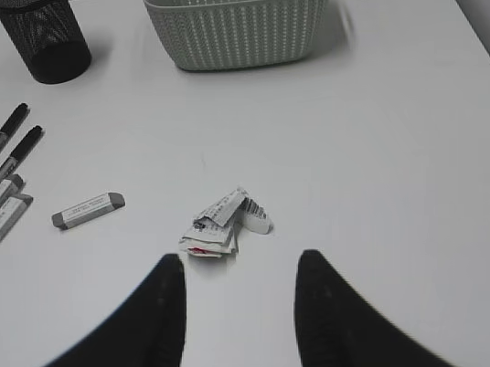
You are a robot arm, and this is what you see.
Operator: Which side of the image, left or right, is nearer to the eraser?
Robot: left
Operator: To centre the eraser, which direction would be productive to pan, left or right?
Robot: left
